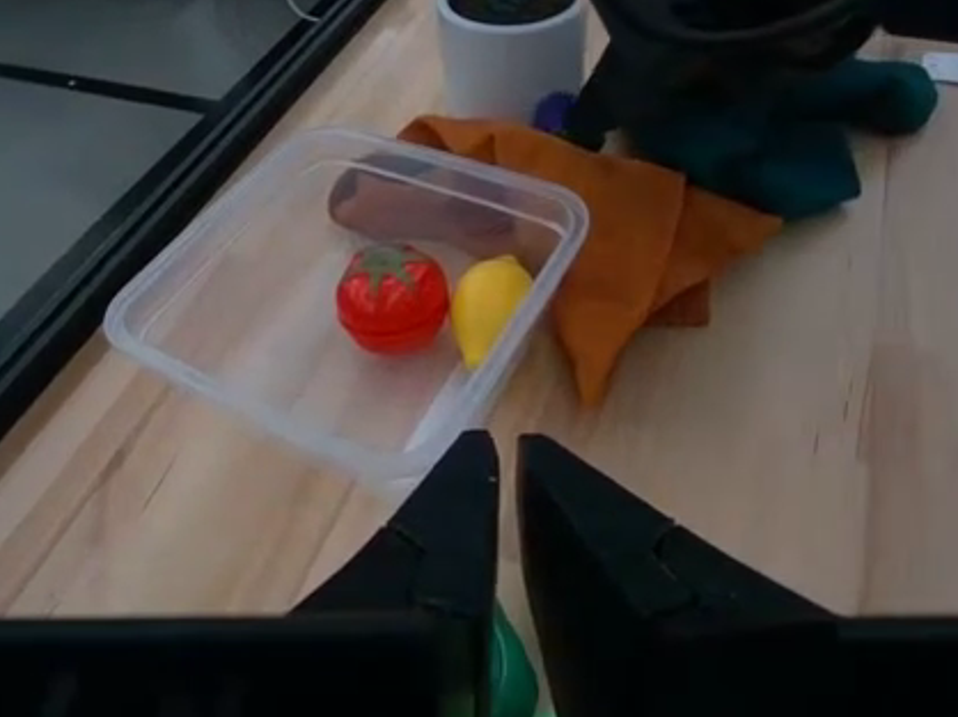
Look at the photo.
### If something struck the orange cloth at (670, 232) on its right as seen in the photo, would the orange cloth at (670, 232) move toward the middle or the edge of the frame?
the middle

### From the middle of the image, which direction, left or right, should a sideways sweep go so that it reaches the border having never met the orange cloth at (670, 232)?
left

